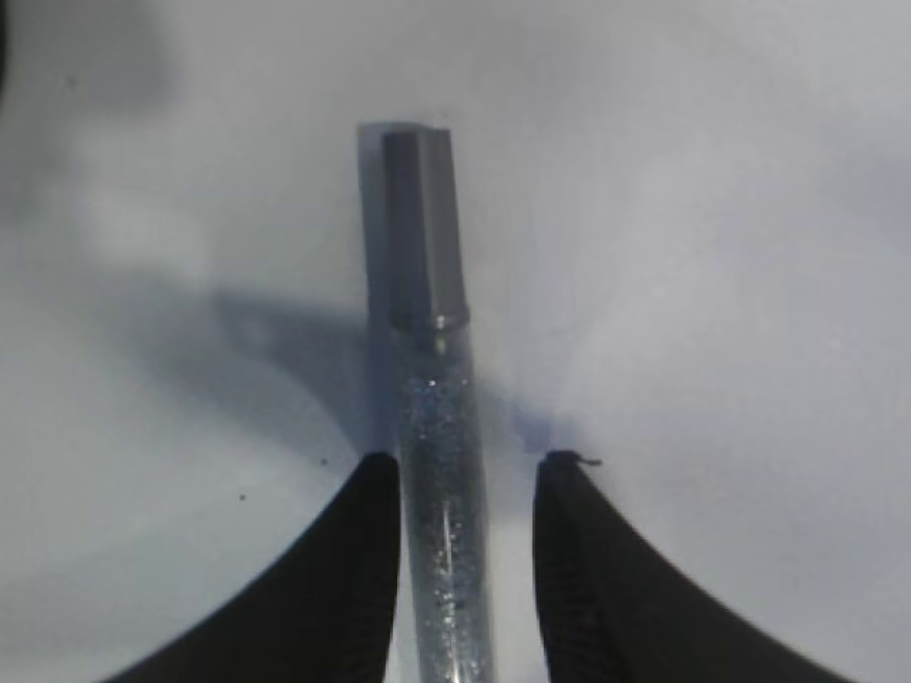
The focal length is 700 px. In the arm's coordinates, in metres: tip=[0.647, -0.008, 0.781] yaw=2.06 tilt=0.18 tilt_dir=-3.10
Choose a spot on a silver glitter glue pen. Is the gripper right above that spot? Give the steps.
Silver glitter glue pen: pixel (434, 429)
Where the gripper would land: (466, 490)
Error right in the picture: about -0.006 m
Error up in the picture: about 0.011 m
Picture right, in the arm's axes = (cos(yaw), sin(yaw)) = (cos(2.06), sin(2.06)) = (-0.470, 0.883)
Picture up, in the arm's axes = (-sin(yaw), cos(yaw)) = (-0.883, -0.470)
Move = error right * picture right + error up * picture up = -0.006 * (-0.470, 0.883) + 0.011 * (-0.883, -0.470) = (-0.007, -0.010) m
New position = tip + move = (0.647, -0.008) + (-0.007, -0.010) = (0.640, -0.018) m
Distance to move = sqrt((-0.007)^2 + (-0.010)^2) = 0.012 m
Lined up (within 0.02 m)? 0.012 < 0.02, so yes
